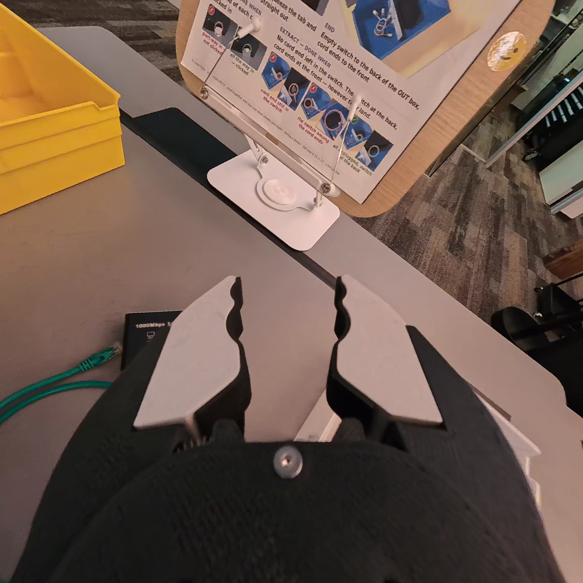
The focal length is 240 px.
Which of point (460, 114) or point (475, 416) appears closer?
point (475, 416)

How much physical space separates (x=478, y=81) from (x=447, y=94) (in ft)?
0.076

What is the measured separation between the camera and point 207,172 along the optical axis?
0.429 m

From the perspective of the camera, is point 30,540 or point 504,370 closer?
point 30,540

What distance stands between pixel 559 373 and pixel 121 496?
886 mm

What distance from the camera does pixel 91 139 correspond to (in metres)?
0.313

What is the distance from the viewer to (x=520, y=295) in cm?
188.7

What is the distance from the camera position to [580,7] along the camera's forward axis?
146.79 inches

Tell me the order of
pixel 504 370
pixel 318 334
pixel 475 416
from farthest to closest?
1. pixel 504 370
2. pixel 318 334
3. pixel 475 416

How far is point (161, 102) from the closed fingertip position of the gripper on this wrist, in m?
0.558

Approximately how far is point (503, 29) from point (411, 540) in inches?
13.37

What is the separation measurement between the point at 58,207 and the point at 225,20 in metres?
0.304

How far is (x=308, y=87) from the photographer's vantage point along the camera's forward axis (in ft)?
0.884

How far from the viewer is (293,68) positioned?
26.7 cm

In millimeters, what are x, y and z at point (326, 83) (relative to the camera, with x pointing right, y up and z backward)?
(37, 223, -262)

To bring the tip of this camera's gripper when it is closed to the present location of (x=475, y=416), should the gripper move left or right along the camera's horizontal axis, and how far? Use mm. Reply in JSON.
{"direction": "right", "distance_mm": 48}

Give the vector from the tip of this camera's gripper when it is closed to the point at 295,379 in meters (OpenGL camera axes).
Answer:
(0.007, -0.121, -0.173)

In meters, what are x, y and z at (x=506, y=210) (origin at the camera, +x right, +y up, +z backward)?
(2.261, 0.852, -2.567)

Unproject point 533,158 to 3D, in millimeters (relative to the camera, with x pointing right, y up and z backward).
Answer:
(3653, 2011, -3694)

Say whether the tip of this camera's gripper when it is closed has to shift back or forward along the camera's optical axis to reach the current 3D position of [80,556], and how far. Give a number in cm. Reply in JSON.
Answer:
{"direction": "back", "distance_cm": 10.6}

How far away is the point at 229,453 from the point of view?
5.2 centimetres

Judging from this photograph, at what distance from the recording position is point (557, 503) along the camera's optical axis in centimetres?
36.0

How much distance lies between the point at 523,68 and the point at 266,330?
266.0 centimetres

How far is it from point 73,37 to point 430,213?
7.320 feet

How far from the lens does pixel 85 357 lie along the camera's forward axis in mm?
256

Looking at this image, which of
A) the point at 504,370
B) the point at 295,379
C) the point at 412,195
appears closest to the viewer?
the point at 295,379
